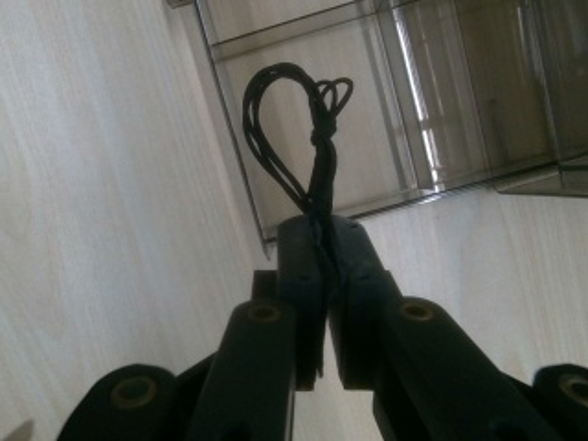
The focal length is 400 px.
Input: Find the distance between the spot at pixel (63, 392) and the camera. (Unit: metres)
Output: 0.177 meters
Input: What distance is there between the spot at pixel (63, 392) and the spot at pixel (157, 307)? (Unit: metres)
Output: 0.060 meters
Input: The spot at pixel (107, 362) and the spot at pixel (489, 125): distance? (Unit: metres)
Output: 0.194 meters
Input: Distance of the spot at pixel (489, 125) from the lens? (Unit: metres)
Output: 0.167 meters
